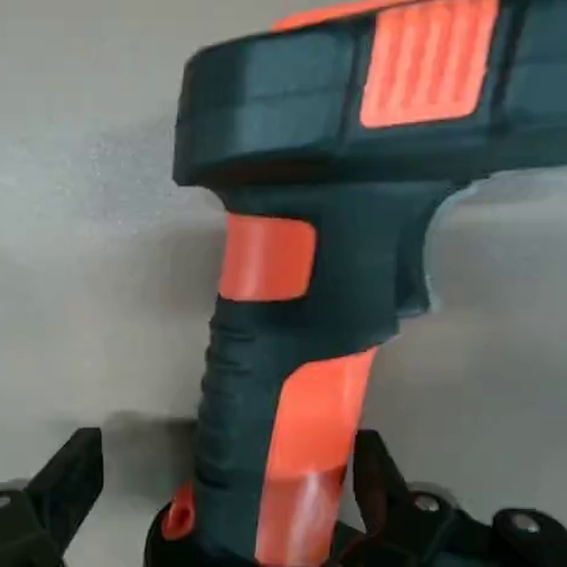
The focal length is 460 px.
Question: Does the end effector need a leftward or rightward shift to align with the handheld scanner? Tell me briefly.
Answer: From what I can see, right.

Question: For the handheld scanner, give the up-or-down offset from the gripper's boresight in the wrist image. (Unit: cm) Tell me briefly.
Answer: That's 9.0 centimetres up, gripper frame.

